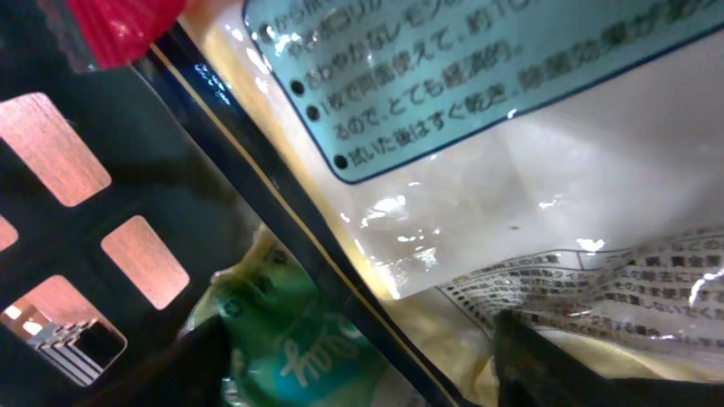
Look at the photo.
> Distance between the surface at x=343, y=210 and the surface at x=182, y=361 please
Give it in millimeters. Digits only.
44
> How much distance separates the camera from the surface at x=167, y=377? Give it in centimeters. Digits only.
6.7
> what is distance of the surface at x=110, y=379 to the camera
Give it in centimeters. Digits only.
10.3
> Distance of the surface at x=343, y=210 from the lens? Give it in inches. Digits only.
2.7
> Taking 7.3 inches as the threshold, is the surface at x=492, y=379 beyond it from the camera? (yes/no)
no
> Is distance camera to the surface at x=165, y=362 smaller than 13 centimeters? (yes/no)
yes
